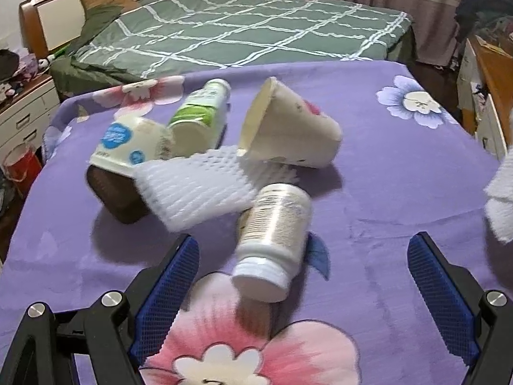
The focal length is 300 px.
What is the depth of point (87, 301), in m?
0.176
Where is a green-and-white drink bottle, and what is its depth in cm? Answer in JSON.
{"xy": [196, 109], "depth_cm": 30.1}
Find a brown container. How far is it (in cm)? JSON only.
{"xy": [117, 190], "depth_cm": 22.6}
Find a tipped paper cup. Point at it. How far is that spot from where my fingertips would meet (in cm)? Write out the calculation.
Where the fingertips would meet: at (298, 238), depth ≈ 13.1 cm
Tipped paper cup: at (288, 128), depth ≈ 26.0 cm
Ahead = object depth - fingertip depth = 26.0 - 13.1 = 12.9 cm
Right of the fingertips ≈ -0.9 cm
Down from the fingertips ≈ -6.4 cm
Distance = √(ahead² + right² + down²) = √(12.9² + (-0.9)² + (-6.4)²) = 14.4 cm
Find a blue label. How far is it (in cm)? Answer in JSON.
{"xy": [129, 145], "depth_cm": 21.2}
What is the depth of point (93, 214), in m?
0.248
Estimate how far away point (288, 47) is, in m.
1.138
